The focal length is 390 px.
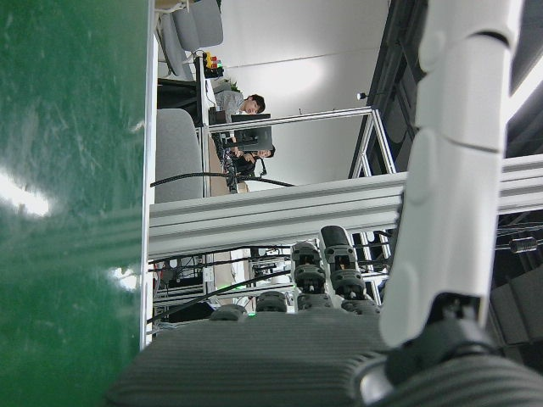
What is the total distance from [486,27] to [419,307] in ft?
0.479

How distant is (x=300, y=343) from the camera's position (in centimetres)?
19.0

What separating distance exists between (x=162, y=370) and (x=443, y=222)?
5.86 inches

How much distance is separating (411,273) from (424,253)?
1.5cm

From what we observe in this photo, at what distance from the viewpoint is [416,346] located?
0.160 metres

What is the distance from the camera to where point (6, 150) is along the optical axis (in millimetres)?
178

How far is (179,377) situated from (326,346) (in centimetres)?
7.1

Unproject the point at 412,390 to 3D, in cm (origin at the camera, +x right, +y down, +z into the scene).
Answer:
(5.5, 7.3, 15.5)

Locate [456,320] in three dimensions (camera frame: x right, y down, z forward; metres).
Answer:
(0.075, 0.047, 0.161)

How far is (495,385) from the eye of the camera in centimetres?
14.8

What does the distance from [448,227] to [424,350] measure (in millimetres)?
58

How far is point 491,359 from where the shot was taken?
156 millimetres

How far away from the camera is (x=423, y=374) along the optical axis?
0.514 feet

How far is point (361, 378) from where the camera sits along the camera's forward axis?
15.9cm

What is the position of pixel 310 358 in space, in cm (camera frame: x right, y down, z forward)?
(1.8, 7.2, 18.6)

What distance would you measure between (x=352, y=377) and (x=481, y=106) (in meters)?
0.142

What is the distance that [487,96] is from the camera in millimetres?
193

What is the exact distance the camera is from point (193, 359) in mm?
196
